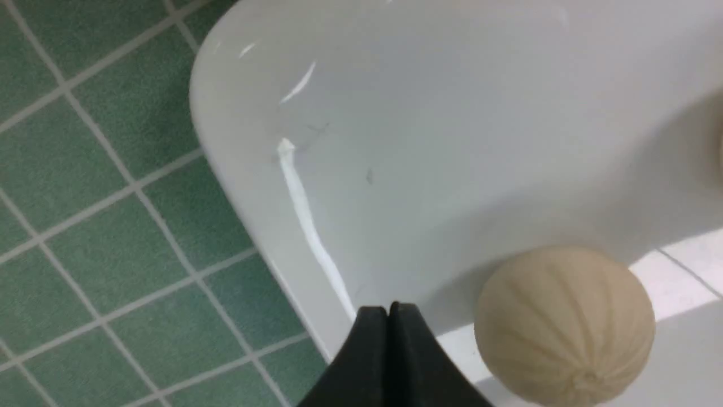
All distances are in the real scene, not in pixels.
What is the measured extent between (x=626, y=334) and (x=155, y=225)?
0.159 metres

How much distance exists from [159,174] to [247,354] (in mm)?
79

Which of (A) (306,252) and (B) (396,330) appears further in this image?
(A) (306,252)

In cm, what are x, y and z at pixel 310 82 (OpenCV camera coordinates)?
(-1.6, -3.9, 15.5)

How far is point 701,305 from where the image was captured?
0.555 ft

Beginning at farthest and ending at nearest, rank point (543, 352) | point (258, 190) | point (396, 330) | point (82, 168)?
1. point (82, 168)
2. point (258, 190)
3. point (543, 352)
4. point (396, 330)

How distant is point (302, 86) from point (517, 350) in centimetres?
9.9

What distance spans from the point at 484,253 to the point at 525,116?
1.84 inches

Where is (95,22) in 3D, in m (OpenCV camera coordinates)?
(-0.088, -0.062, 0.168)

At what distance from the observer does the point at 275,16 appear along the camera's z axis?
0.142 meters

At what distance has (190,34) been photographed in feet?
0.546

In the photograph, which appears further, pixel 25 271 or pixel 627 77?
pixel 25 271

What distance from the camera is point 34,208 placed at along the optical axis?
0.634 feet

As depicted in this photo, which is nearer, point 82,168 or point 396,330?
point 396,330

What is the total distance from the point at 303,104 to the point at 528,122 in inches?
2.74

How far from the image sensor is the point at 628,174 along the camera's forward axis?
6.22 inches

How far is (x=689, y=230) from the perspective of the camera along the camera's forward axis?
0.529ft

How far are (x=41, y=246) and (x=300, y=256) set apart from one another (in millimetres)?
107

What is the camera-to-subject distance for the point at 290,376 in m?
0.207

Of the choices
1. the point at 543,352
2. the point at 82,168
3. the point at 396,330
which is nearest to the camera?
the point at 396,330

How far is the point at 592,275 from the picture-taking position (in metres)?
0.142

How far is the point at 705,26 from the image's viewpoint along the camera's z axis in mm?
145

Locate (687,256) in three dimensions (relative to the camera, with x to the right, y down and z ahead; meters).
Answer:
(0.103, 0.015, 0.164)
